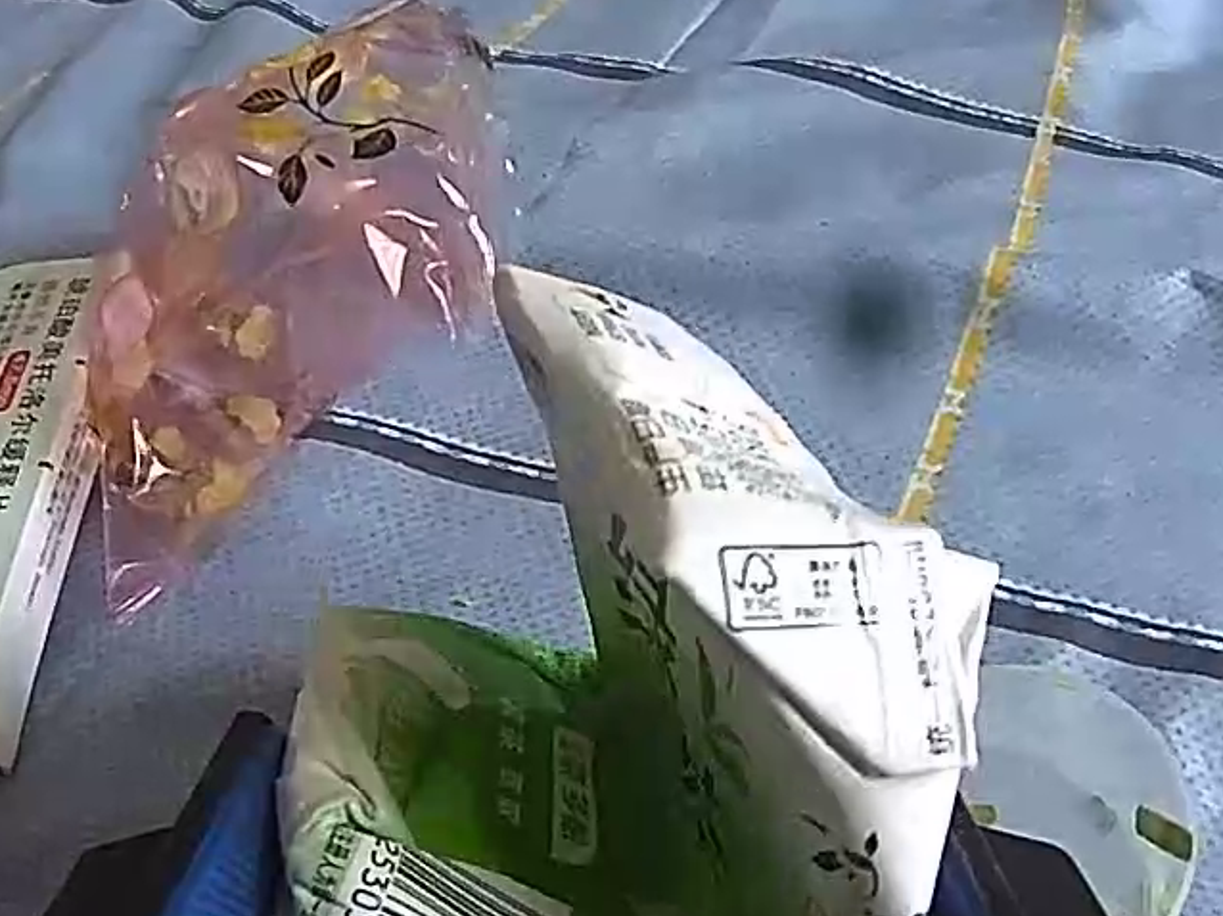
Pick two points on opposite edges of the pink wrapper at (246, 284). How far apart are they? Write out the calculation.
Physical size ≈ 8.4 cm
Opposite edges: (90, 414), (490, 85)
Size in the image = √((490 - 90)² + (414 - 85)²) = 518 px
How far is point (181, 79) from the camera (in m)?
0.329
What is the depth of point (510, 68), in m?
0.316
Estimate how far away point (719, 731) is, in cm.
9.4
